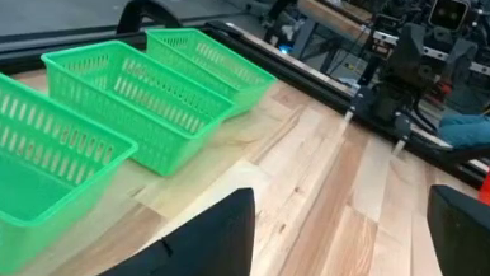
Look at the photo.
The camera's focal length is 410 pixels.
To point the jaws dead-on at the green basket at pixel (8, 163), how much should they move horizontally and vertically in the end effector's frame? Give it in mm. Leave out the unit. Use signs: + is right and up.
-235, -71
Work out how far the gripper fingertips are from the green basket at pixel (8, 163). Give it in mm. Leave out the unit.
308
